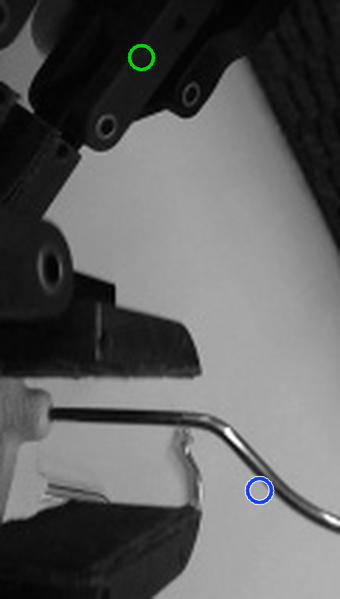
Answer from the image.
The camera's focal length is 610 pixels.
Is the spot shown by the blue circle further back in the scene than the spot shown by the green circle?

Yes.

